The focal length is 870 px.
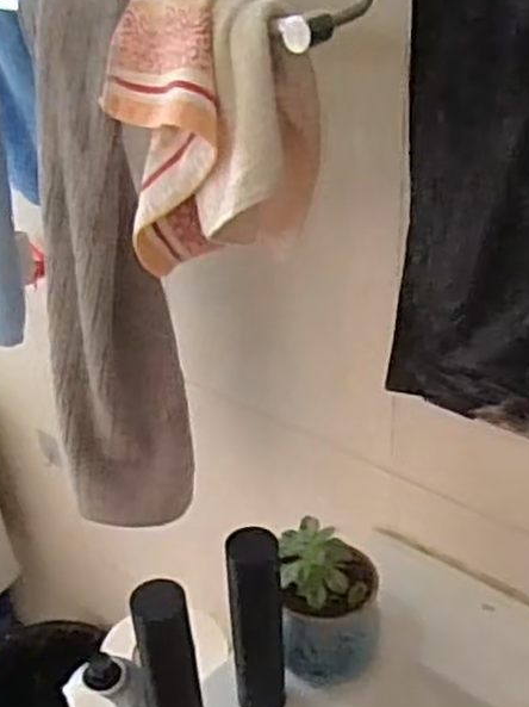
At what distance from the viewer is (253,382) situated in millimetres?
967

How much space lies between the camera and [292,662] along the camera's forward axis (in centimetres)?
73.5

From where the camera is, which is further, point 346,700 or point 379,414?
point 379,414

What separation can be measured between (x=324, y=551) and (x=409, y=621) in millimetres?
129

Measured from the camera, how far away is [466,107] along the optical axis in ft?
2.023

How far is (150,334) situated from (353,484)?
0.279m

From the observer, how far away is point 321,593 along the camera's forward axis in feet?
2.308

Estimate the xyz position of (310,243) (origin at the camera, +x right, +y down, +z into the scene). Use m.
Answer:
(0.044, -0.107, 0.874)

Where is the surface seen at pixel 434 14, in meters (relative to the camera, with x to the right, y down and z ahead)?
(0.109, -0.220, 0.598)

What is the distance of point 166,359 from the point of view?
0.816 metres

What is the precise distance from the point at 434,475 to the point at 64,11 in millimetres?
552

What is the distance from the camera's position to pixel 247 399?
0.977 m

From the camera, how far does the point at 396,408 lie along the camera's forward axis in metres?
0.859

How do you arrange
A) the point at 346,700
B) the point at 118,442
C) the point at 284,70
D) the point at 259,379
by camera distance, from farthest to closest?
the point at 259,379
the point at 118,442
the point at 346,700
the point at 284,70

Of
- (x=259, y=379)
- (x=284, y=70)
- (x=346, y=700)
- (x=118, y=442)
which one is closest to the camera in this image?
(x=284, y=70)

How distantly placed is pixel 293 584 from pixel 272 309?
32.7cm

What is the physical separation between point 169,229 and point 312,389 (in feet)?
0.999

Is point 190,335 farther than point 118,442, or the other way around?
point 190,335

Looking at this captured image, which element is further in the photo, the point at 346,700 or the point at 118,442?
the point at 118,442

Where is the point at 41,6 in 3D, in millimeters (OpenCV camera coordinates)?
(-171, -263, 671)

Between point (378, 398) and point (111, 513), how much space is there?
0.292 metres

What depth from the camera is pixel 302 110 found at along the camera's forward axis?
2.023 ft

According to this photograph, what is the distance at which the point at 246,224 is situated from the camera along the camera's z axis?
67.3 centimetres
